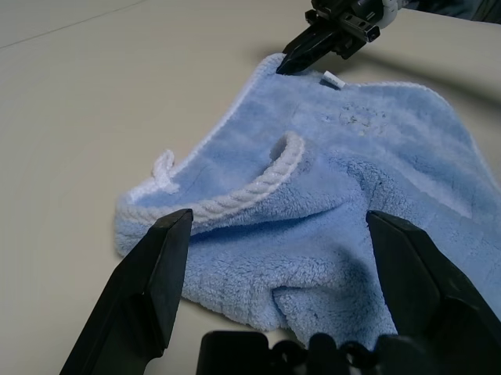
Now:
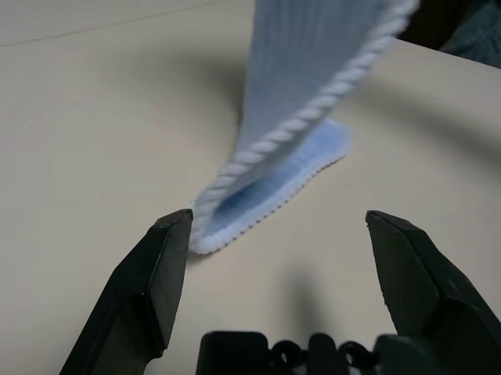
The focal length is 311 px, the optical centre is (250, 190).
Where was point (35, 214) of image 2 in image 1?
[31, 199]
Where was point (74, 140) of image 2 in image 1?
[61, 124]
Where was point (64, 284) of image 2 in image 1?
[65, 260]
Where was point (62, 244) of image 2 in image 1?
[59, 225]
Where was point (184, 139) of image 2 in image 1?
[168, 114]
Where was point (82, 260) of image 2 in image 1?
[79, 237]
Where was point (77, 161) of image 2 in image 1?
[66, 145]
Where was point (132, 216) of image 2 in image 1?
[123, 193]
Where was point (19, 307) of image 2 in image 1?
[27, 283]
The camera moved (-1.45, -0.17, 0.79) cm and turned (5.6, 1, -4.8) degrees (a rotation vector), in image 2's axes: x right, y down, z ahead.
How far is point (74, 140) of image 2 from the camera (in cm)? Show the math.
Same point in image 1: (61, 124)
Lens distortion: small
Corrected for the turn = (61, 124) rotated by (-5.6, -1, 4.8) degrees = (62, 139)
Shift in x = 62 - 74 = -12 px
Pixels from centre = 62 - 250 = -188 px
Depth = (focal length * move right - pixels from centre * move ahead) / shift = (311 * (-1.45) - (-188) * 0.79) / (-12) = (-450.95 - (-148.52)) / (-12) = -302.43 / (-12) = 25.2 cm
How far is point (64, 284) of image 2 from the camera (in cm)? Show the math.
Same point in image 1: (65, 260)
Lens distortion: small
Corrected for the turn = (65, 260) rotated by (-5.6, -1, 4.8) degrees = (46, 277)
Shift in x = 46 - 64 = -18 px
Pixels from centre = 46 - 250 = -204 px
Depth = (focal length * move right - pixels from centre * move ahead) / shift = (311 * (-1.45) - (-204) * 0.79) / (-18) = (-450.95 - (-161.16)) / (-18) = -289.79 / (-18) = 16.1 cm
